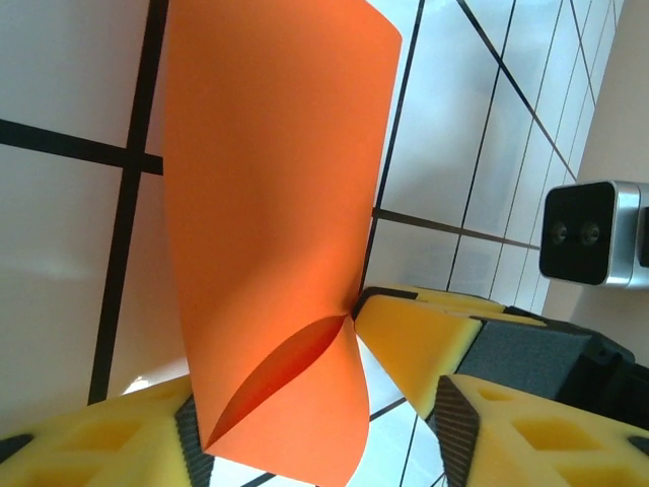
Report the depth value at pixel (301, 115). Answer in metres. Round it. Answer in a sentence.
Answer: The depth of pixel (301, 115) is 0.10 metres.
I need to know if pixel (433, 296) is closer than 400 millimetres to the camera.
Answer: Yep.
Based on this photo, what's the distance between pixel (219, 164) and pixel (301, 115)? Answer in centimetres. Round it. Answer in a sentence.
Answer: In the real scene, pixel (219, 164) and pixel (301, 115) are separated by 3 centimetres, point to point.
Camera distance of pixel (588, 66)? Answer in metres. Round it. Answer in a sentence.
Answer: In camera coordinates, pixel (588, 66) has a depth of 0.43 metres.
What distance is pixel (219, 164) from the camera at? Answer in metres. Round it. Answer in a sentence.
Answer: The estimated depth of pixel (219, 164) from the camera is 0.09 metres.
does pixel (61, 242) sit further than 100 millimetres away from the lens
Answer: Nope.
